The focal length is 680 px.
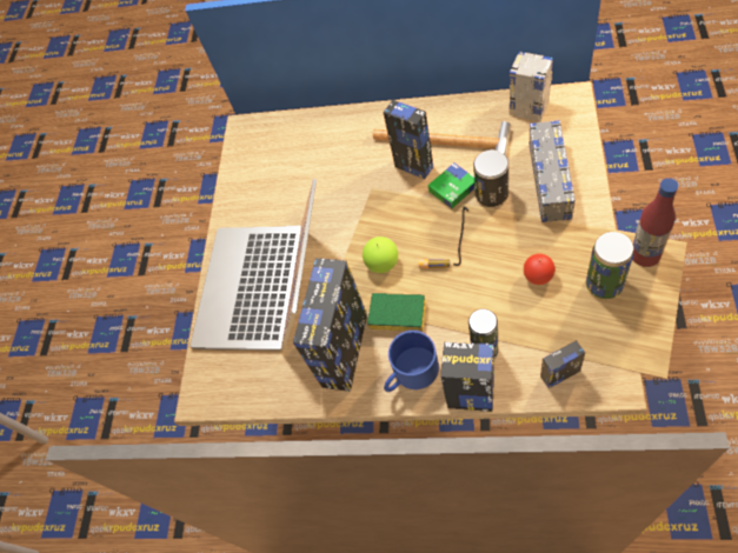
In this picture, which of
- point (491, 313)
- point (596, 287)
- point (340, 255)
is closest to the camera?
point (491, 313)

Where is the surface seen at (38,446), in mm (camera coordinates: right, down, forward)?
(-1145, 589, 2383)

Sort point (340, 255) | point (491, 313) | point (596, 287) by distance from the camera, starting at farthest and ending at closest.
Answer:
point (340, 255), point (596, 287), point (491, 313)

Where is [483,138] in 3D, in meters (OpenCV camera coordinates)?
(0.260, -0.315, 1.559)

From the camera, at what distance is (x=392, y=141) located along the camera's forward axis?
150.7 cm

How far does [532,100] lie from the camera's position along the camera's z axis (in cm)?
153.8

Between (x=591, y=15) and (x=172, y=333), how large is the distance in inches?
69.16

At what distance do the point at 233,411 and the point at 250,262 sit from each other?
0.34 metres

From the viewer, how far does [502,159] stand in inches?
55.61

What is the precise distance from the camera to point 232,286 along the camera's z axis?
1.49 metres

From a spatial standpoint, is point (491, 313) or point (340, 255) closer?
point (491, 313)

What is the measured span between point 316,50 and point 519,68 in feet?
1.61

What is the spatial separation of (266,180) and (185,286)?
3.626 feet

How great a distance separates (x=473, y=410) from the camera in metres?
1.27

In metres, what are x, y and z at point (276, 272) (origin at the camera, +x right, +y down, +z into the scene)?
(-0.202, -0.009, 1.489)

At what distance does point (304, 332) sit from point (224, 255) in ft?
1.47

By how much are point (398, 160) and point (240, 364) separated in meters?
0.57

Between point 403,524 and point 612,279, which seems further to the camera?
point 403,524

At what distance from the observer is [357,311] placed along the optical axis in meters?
1.33

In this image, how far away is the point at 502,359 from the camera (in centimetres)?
131.6

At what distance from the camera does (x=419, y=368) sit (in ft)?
4.37

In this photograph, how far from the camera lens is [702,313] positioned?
221.0cm
